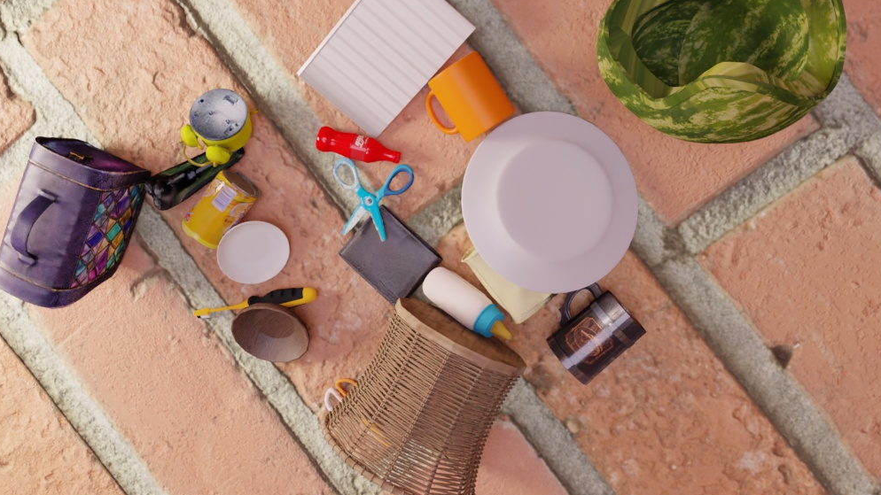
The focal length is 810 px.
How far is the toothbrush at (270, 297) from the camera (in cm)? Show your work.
Edges: (195, 310), (317, 294)
Physical size across the view ≈ 18.2 cm
Size in the image = sqrt((317 - 195)^2 + (310 - 294)^2) = 123 px
Distance = focal length * physical size / size in the image = 810 * 18.2 / 123 = 119.9 cm
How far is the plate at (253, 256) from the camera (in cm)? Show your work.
Edges: (216, 252), (290, 252)
Physical size across the view ≈ 10.7 cm
Size in the image = 290 - 216 = 74 px
Distance = focal length * physical size / size in the image = 810 * 10.7 / 74 = 117.1 cm
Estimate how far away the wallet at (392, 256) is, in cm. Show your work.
Edges: (357, 229), (420, 285)
Physical size across the view ≈ 12.0 cm
Size in the image = sqrt((420 - 357)^2 + (285 - 229)^2) = 84 px
Distance = focal length * physical size / size in the image = 810 * 12.0 / 84 = 115.7 cm
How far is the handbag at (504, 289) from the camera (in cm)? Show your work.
Edges: (462, 259), (541, 308)
Physical size across the view ≈ 12.7 cm
Size in the image = sqrt((541 - 462)^2 + (308 - 259)^2) = 93 px
Distance = focal length * physical size / size in the image = 810 * 12.7 / 93 = 110.6 cm
